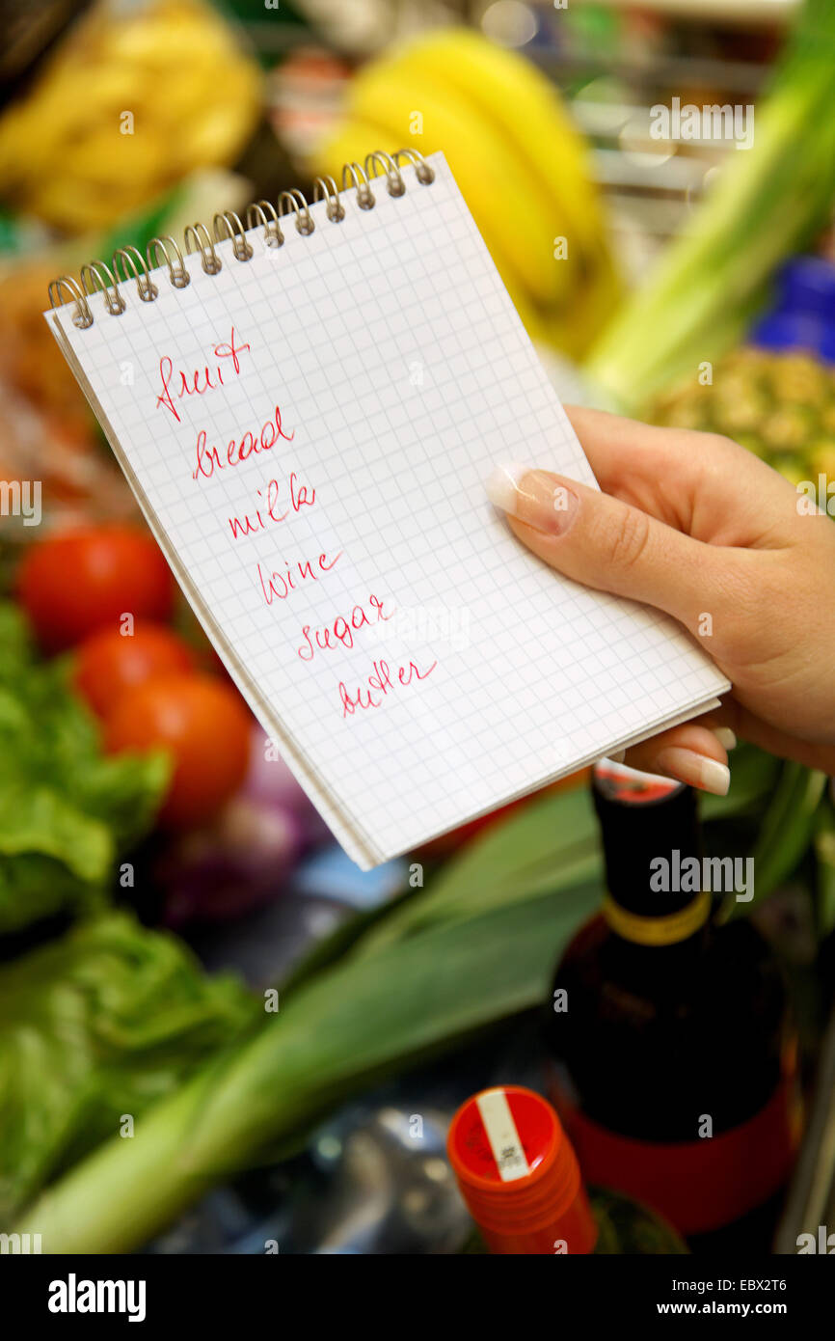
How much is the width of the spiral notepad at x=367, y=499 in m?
Around 0.11 m
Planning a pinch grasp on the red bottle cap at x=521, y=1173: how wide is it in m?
Around 0.03 m
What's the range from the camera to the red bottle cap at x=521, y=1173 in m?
Around 0.40 m
